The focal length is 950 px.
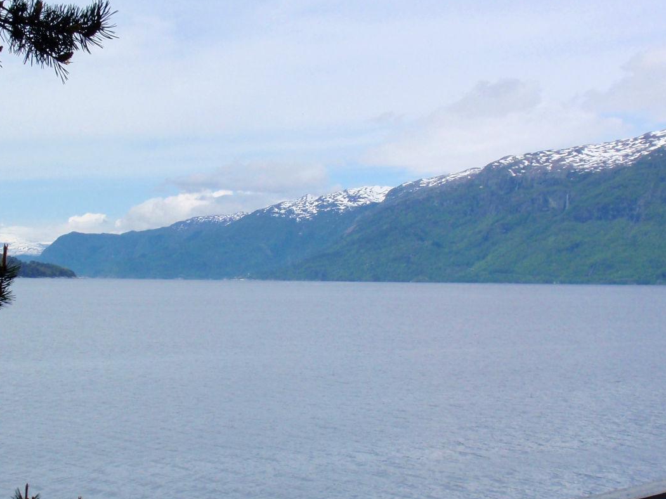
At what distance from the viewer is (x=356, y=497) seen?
21.4 metres

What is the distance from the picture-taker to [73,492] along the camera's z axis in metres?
21.4

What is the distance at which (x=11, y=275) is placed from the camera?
3.99m

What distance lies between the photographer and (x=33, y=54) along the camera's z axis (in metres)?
4.00

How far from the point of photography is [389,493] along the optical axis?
2167 centimetres
